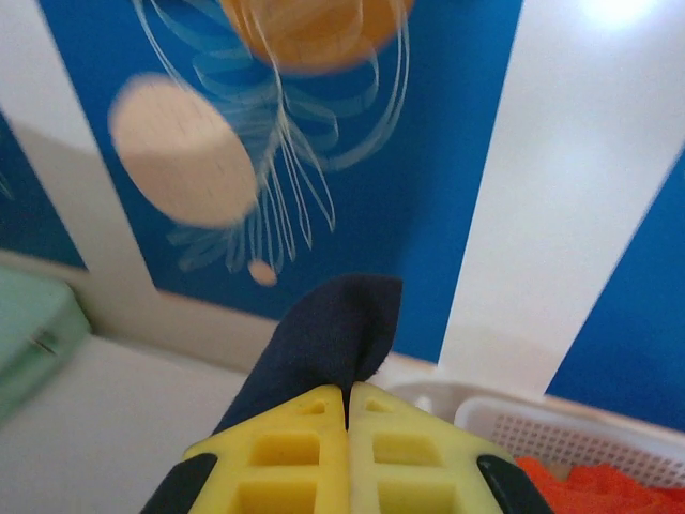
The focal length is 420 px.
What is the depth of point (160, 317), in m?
0.659
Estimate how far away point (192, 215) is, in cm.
49.0
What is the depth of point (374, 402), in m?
0.083
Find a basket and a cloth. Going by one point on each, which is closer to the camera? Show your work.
Basket: at (550, 436), depth ~ 48.6 cm
Cloth: at (593, 489), depth ~ 42.7 cm
Compare the depths: 42.7 < 48.6
Answer: cloth
